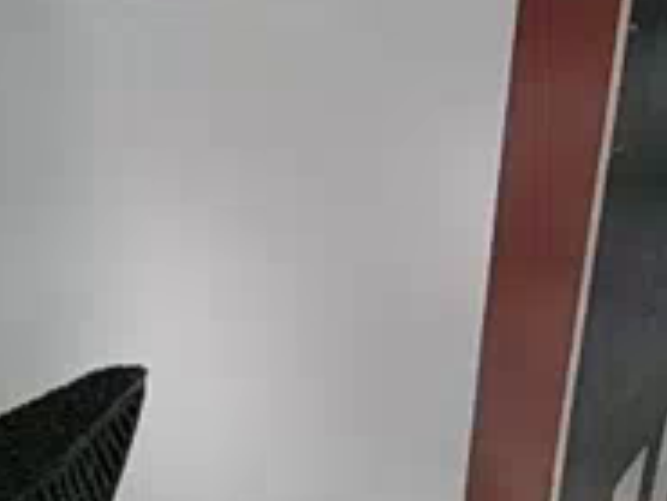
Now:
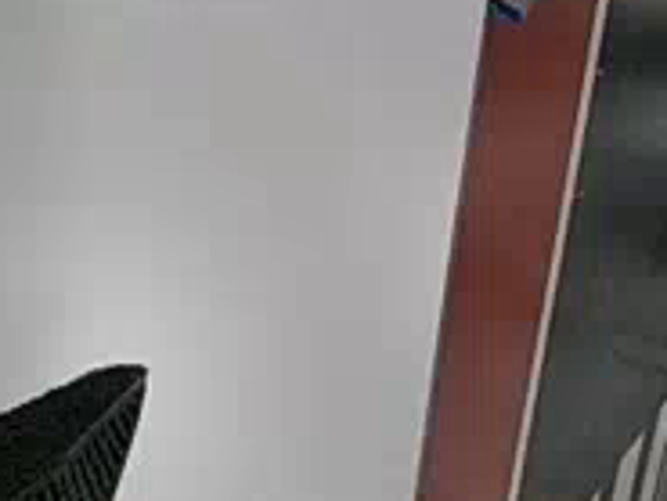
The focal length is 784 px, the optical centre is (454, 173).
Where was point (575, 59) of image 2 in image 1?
[607, 15]
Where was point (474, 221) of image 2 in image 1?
[512, 181]
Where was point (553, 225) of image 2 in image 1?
[591, 184]
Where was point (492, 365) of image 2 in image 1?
[535, 325]
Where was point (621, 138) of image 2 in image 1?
[657, 95]
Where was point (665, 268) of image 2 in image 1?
out of view
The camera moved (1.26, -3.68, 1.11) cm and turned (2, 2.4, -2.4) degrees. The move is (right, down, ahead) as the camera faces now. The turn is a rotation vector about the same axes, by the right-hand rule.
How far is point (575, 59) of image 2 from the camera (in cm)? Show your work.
Same point in image 1: (607, 15)
Lens distortion: small
Without the rotation = (607, 15) rotated by (-2, -2.4, 2.4) degrees = (578, 50)
Disparity in y = 50 − 59 = -9 px, too small to triangulate
Depth ≈ 292.1 cm
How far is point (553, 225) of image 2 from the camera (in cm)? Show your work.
Same point in image 1: (591, 184)
Lens distortion: small
Without the rotation = (591, 184) rotated by (-2, -2.4, 2.4) degrees = (556, 216)
Disparity in y = 216 − 225 = -9 px, too small to triangulate
Depth ≈ 311.7 cm
